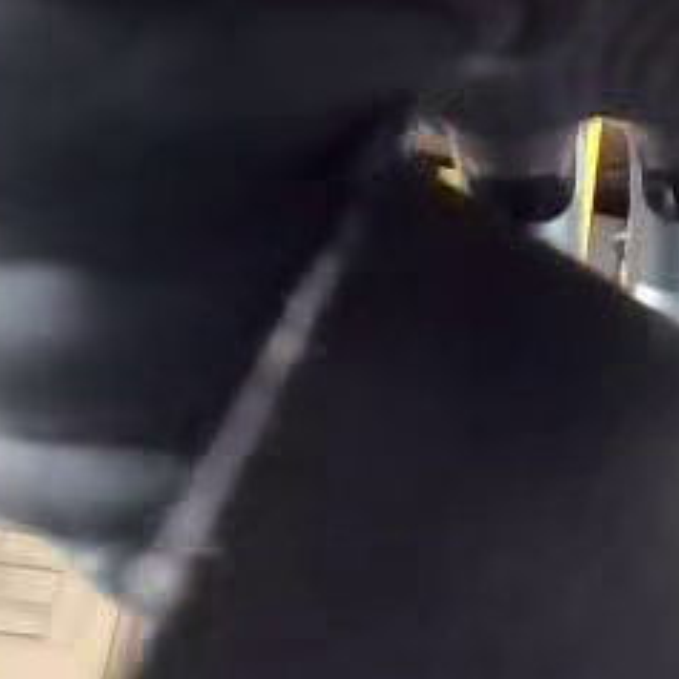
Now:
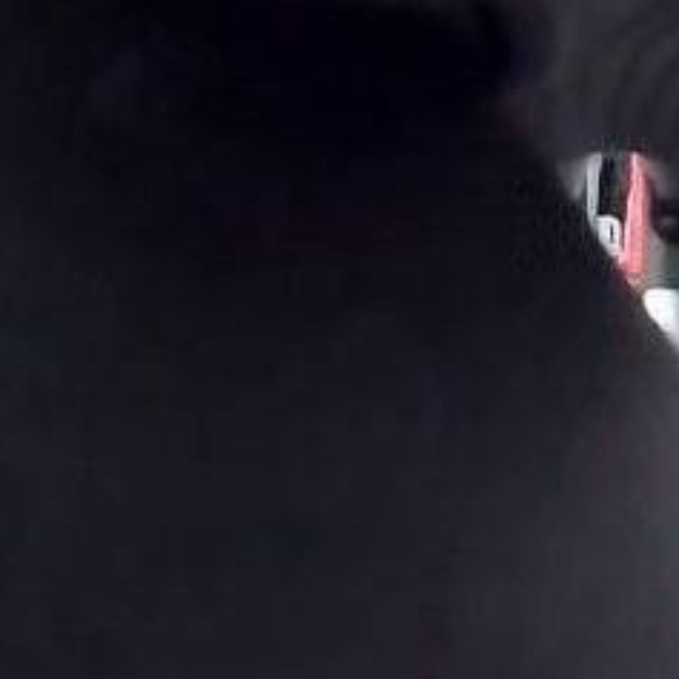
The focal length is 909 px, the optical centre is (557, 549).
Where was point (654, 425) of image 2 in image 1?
moved
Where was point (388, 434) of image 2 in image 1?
moved
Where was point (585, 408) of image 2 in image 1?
moved
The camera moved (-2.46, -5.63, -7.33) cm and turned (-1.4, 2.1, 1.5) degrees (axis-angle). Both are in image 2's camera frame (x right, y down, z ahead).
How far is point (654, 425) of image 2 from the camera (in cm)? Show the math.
In image 1: it moved, so can't triangulate
Depth by eye: about 7.0 cm
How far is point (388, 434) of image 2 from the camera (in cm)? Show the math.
In image 1: it moved, so can't triangulate
Depth by eye: about 6.0 cm
